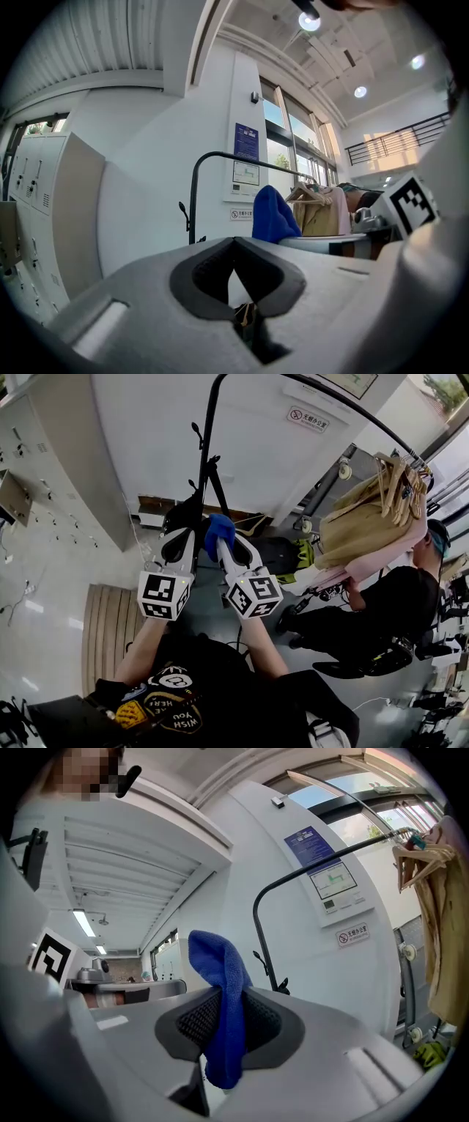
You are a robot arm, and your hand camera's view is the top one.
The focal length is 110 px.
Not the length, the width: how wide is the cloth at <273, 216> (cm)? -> 5.6 cm
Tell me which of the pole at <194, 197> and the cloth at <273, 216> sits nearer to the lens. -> the cloth
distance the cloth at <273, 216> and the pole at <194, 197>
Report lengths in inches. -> 14.7 in
